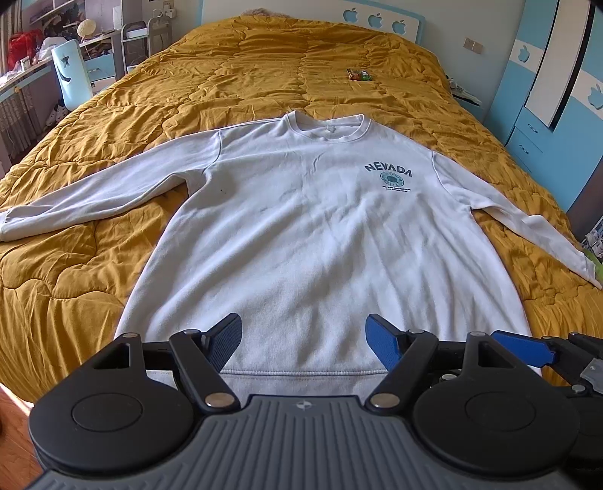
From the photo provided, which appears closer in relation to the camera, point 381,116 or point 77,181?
point 77,181

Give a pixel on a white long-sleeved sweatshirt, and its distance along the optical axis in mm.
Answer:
(317,241), 366 mm

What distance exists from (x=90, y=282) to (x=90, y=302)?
0.108ft

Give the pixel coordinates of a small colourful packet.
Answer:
[359, 74]

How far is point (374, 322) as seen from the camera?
0.13m

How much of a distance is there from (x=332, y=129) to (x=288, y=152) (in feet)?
0.52

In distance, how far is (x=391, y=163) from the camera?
0.55 metres

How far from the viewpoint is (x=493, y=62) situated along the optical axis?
1.47 meters

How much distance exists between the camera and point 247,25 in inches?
47.55

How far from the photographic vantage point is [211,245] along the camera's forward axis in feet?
1.13

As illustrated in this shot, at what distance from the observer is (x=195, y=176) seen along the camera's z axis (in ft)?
1.36

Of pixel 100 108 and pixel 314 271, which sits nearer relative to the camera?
pixel 314 271

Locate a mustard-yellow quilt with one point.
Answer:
[264,79]

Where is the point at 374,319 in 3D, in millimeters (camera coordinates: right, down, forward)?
(35, 34, 135)

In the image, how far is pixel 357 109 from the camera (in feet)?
2.30

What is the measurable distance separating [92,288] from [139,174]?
263 millimetres

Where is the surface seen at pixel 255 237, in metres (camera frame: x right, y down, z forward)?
(-0.060, -0.018, 0.351)

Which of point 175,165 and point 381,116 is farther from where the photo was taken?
point 381,116

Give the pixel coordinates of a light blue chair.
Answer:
(72,75)

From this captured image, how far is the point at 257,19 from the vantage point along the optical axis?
121.5cm

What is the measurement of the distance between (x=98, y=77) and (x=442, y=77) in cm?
225.6
